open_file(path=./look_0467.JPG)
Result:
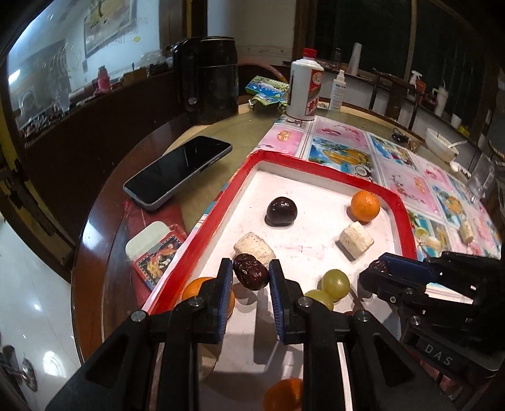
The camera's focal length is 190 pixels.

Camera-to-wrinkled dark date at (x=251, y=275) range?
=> 0.109 m
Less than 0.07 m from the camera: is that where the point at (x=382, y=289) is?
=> No
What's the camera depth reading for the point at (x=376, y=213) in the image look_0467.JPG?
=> 0.184 m
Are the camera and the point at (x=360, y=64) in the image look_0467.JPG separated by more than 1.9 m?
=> No
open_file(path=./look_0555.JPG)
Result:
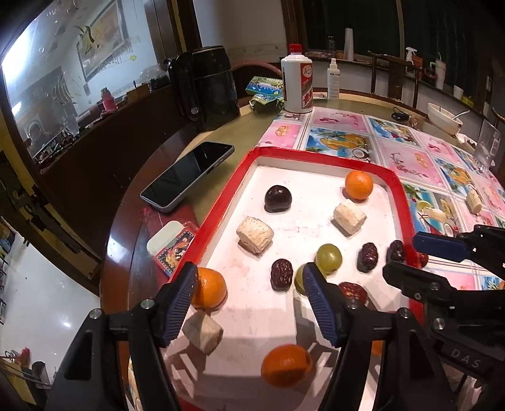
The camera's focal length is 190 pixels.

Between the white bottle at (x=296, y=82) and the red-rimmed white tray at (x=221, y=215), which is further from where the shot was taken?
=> The white bottle
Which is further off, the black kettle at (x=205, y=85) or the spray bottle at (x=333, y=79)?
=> The spray bottle
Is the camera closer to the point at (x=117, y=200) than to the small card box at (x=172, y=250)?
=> No
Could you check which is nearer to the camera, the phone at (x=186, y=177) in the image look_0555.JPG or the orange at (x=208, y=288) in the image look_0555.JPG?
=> The orange
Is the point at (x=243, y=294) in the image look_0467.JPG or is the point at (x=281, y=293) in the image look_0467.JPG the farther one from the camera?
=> The point at (x=243, y=294) in the image look_0467.JPG
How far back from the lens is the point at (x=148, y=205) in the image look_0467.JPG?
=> 0.201 m
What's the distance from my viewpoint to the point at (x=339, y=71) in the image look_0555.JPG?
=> 0.480 m
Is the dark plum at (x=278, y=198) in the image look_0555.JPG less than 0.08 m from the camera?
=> No
